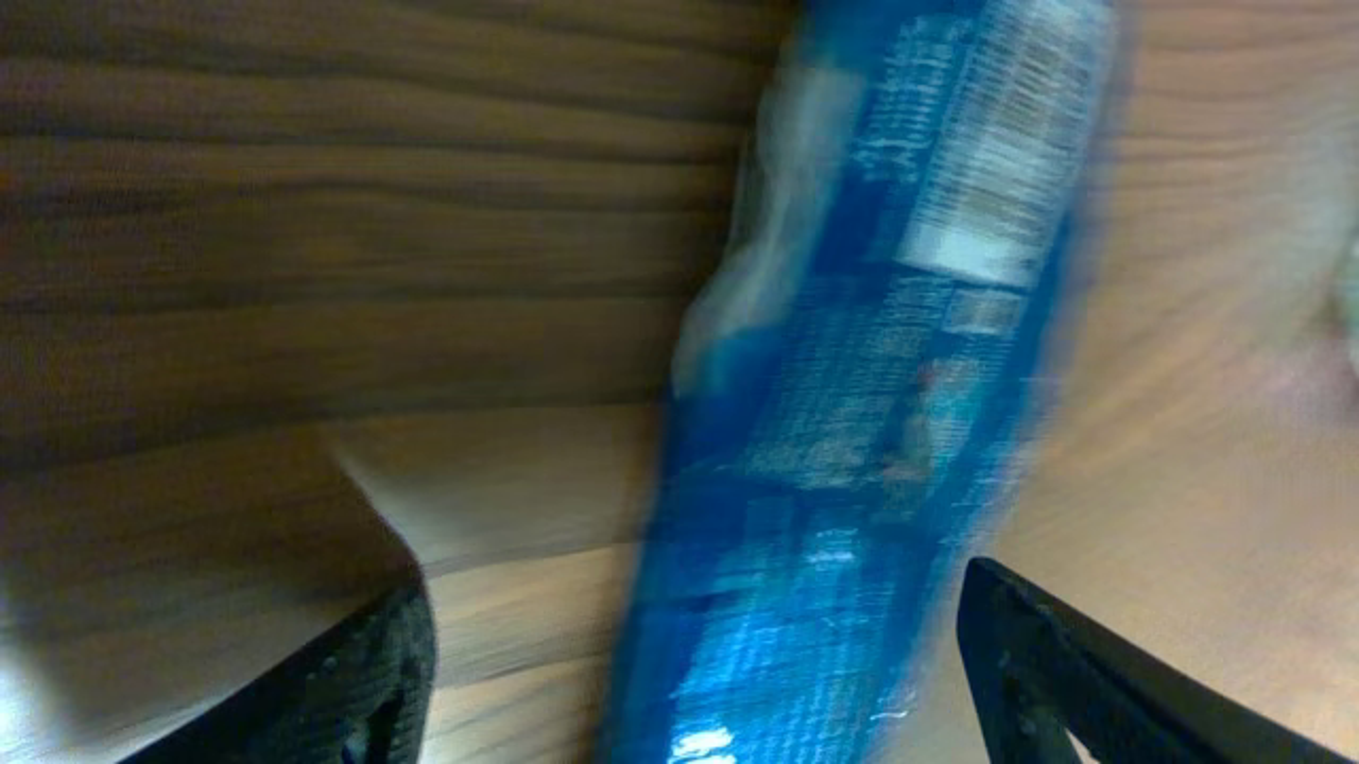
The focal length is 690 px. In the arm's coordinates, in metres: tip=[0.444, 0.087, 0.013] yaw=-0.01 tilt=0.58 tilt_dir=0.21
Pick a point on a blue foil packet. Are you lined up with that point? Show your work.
Blue foil packet: pixel (892, 425)
Spot straight below the gripper: (601, 558)
Error right in the picture ≈ 0.040 m
Error up in the picture ≈ 0.023 m
Picture right, in the arm's axes = (cos(yaw), sin(yaw)) = (cos(-0.01), sin(-0.01)) = (1.000, -0.010)
Picture up, in the arm's axes = (-sin(yaw), cos(yaw)) = (0.010, 1.000)
Move = error right * picture right + error up * picture up = 0.040 * (1.000, -0.010) + 0.023 * (0.010, 1.000) = (0.040, 0.023) m
New position = tip + move = (0.444, 0.087) + (0.040, 0.023) = (0.484, 0.110) m
Length of the move = sqrt(0.040^2 + 0.023^2) = 0.046 m
Lined up (within 0.02 m)? 0.046 >= 0.02, so no
